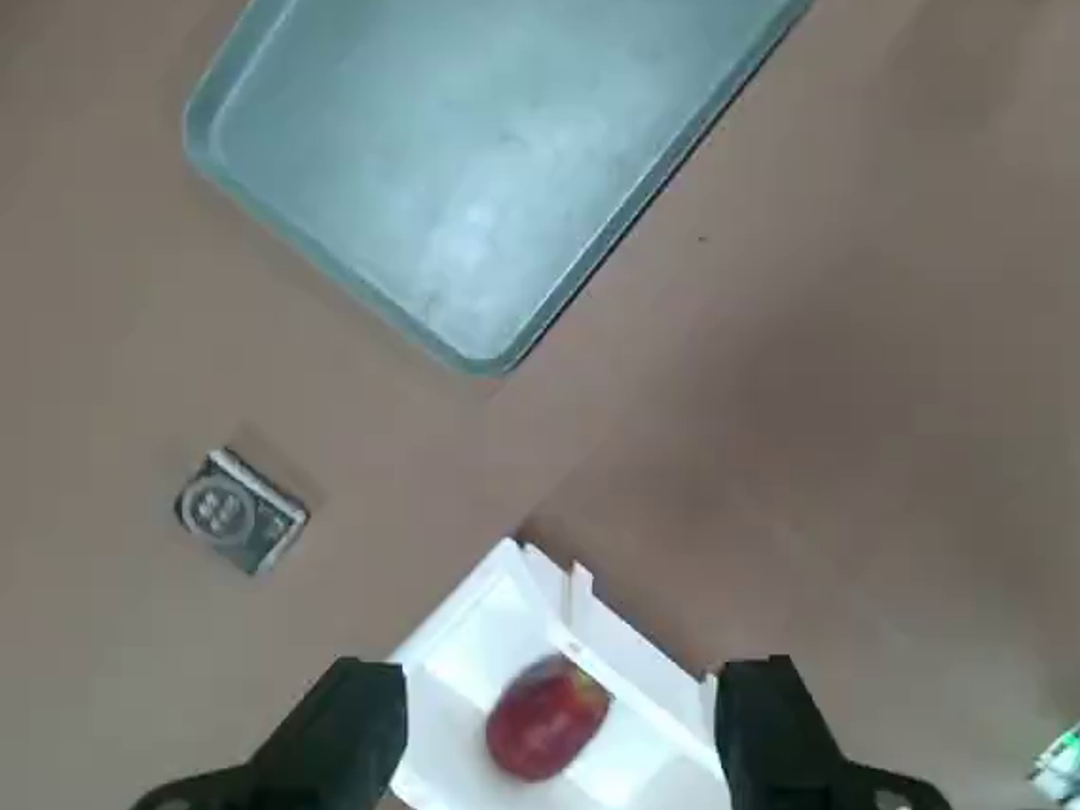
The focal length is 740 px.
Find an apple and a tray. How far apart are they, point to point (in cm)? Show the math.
Apple: pixel (545, 716), depth ≈ 49.3 cm
Tray: pixel (494, 152), depth ≈ 45.8 cm
Difference in the image plane ≈ 36.7 cm
Depth difference = 49.3 - 45.8 = 3.5 cm
Total distance = √(difference in the image plane² + depth difference²) = √(36.7² + 3.5²) = 36.9 cm
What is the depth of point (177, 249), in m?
0.47
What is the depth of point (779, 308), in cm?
48.5
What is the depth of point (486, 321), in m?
0.48
